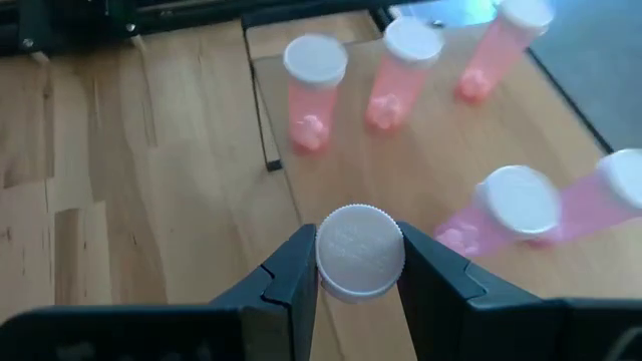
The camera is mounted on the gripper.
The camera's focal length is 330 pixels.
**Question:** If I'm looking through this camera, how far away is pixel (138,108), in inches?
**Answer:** Roughly 14.3 in.

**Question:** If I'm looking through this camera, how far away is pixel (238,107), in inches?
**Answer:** Roughly 14.8 in.

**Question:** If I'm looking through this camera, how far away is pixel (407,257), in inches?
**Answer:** Roughly 3.5 in.

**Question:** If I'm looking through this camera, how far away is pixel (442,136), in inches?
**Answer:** Roughly 7.9 in.

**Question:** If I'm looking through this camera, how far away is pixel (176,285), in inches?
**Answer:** Roughly 11.3 in.

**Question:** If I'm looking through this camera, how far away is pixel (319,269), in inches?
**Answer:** Roughly 3.5 in.

